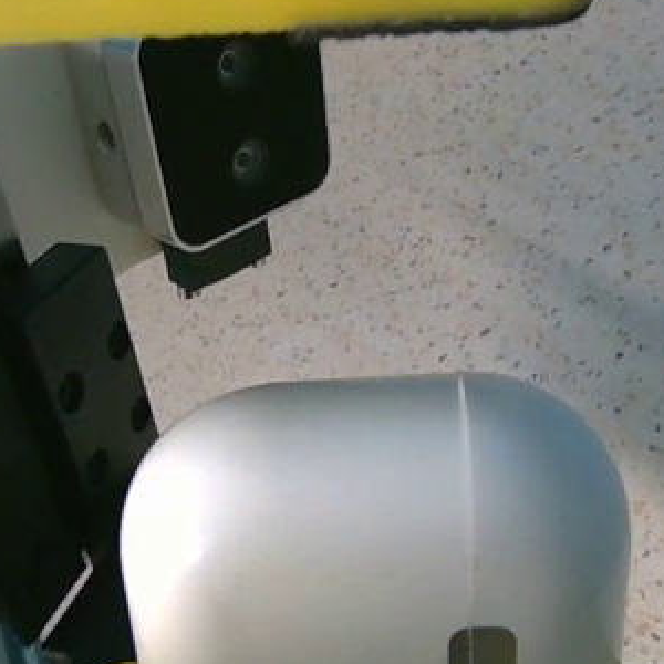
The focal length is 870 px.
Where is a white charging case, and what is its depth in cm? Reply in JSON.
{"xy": [379, 567], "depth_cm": 6.8}
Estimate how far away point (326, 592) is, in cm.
6.8
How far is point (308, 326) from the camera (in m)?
0.368
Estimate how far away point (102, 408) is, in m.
0.135
